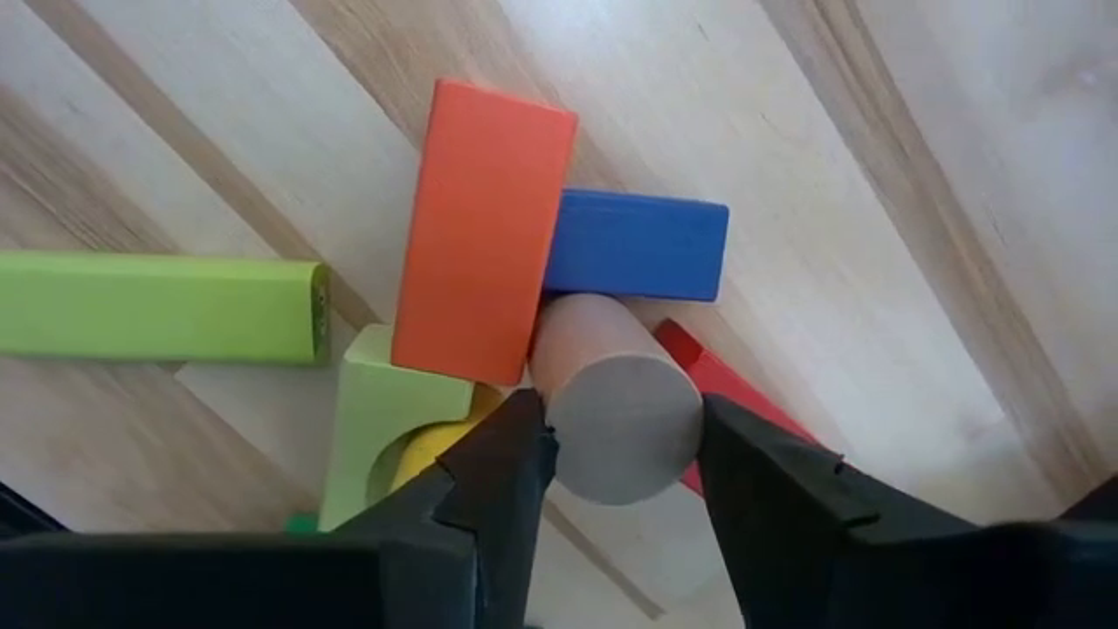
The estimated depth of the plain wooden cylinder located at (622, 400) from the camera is 3.9in.
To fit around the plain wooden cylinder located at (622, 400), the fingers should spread 1.0in.
